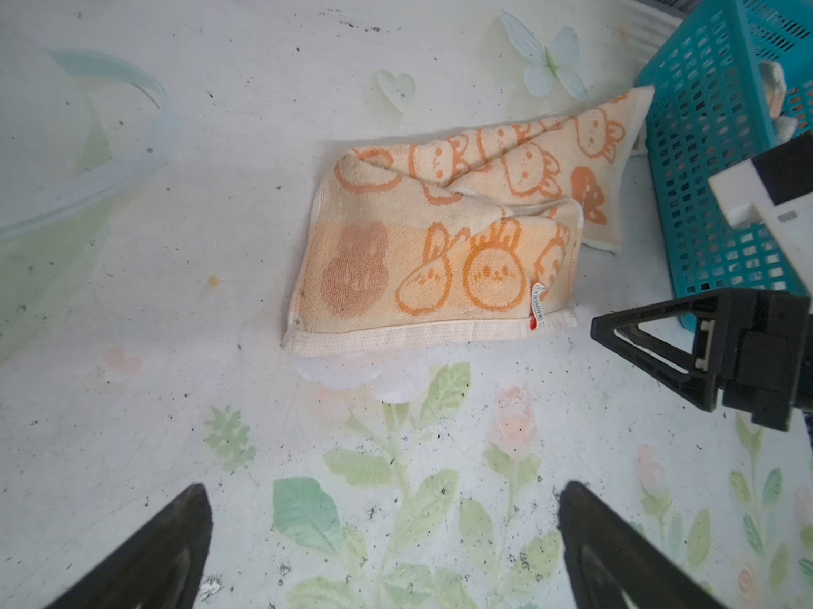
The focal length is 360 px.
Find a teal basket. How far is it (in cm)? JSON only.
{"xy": [706, 121], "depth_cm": 33.1}
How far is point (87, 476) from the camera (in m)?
0.172
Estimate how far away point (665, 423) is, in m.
0.339
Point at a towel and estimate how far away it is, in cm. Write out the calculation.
Pixel: (447, 226)
Edge pixels: (450, 136), (494, 339)
Apparent span = sqrt((494 - 450)^2 + (339 - 136)^2) = 208 px
Actual span: about 15.0 cm
Distance from the camera = focal length * actual span / apparent span = 360 * 15.0 / 208 = 26.0 cm
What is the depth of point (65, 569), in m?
0.164
